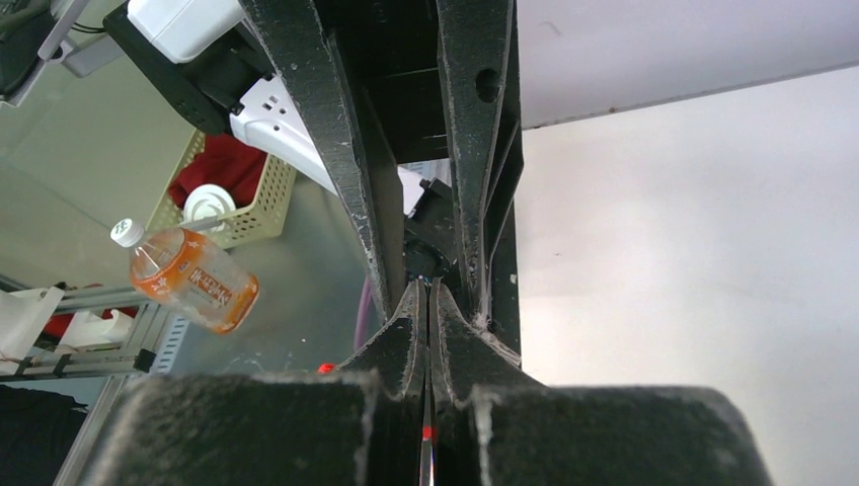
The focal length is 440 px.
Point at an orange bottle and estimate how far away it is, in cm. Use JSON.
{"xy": [186, 272], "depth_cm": 53.2}
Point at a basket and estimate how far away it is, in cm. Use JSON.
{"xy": [254, 222], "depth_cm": 67.4}
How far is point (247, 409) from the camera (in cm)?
3.2
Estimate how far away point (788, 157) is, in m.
0.509
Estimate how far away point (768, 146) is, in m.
0.525
